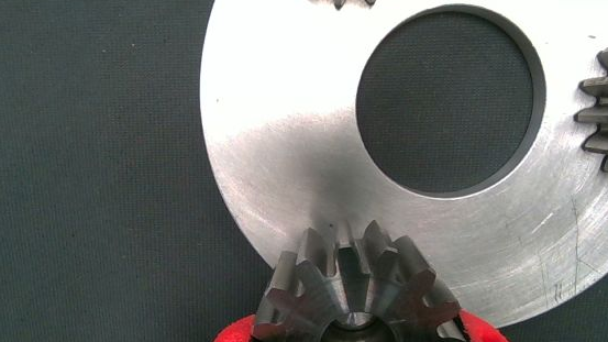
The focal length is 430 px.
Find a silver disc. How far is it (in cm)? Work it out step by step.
Position in the image: (518, 242)
Endpoints: (206, 140), (583, 140)
Apparent span = 583 - 206 = 377 px
Actual span ≈ 10.4 cm
Depth = focal length · actual span / apparent span = 430 · 10.4 / 377 = 11.9 cm
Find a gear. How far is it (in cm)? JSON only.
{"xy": [325, 318], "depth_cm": 8.0}
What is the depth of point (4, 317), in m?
0.147
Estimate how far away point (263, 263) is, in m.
0.135
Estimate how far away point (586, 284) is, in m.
0.126
